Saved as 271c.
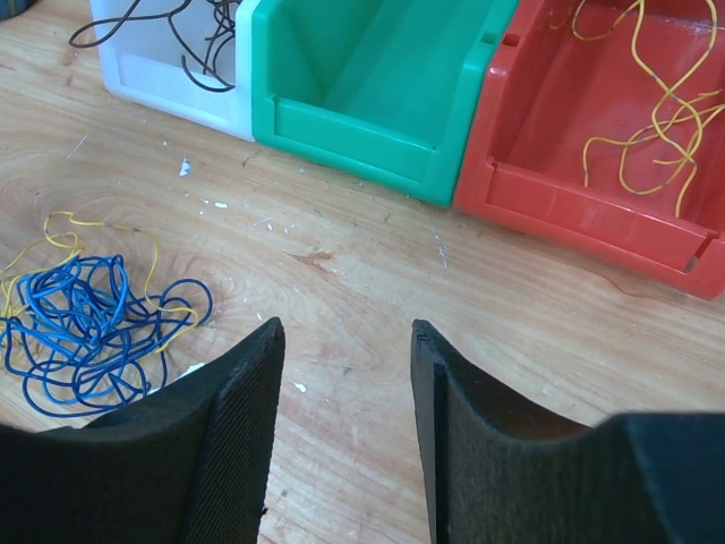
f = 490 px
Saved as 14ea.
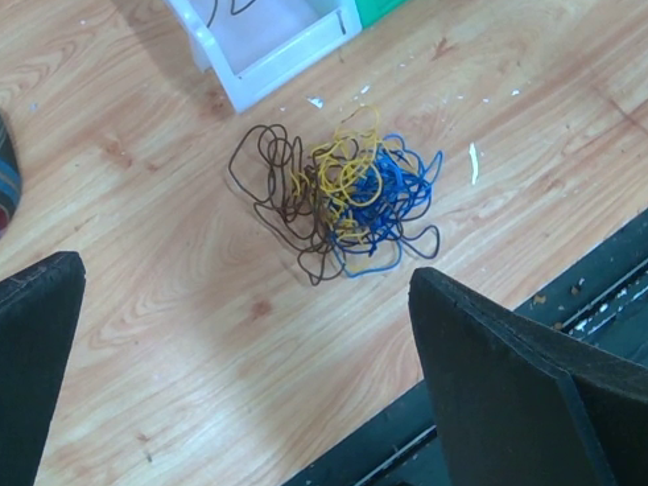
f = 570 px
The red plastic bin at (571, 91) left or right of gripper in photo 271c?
right
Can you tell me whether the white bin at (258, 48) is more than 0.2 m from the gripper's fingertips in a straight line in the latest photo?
yes
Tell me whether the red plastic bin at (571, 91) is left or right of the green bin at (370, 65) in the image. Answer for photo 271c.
right
